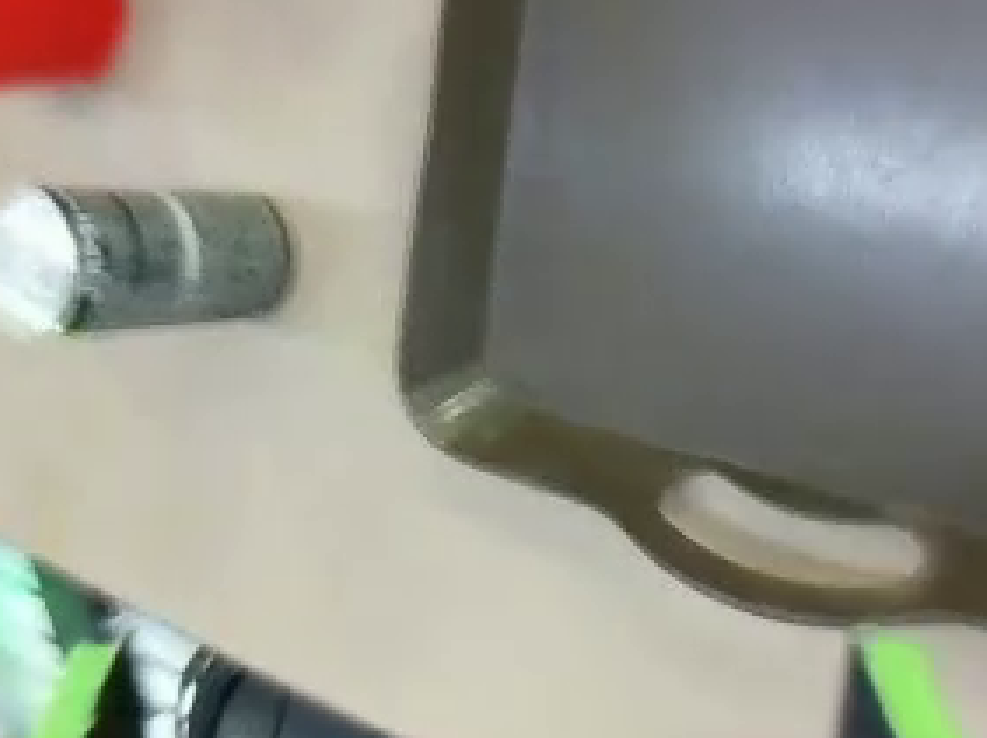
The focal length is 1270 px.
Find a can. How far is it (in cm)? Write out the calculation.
Location: (138, 260)
Endpoints: (134, 190), (134, 327)
Span in pixels = 327 - 190 = 137 px
True span: about 4.8 cm
Depth = focal length * true span / span in pixels = 1270 * 4.8 / 137 = 44.5 cm
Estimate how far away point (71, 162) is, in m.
0.58
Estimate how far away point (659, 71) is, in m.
0.40
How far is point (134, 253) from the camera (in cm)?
42.7
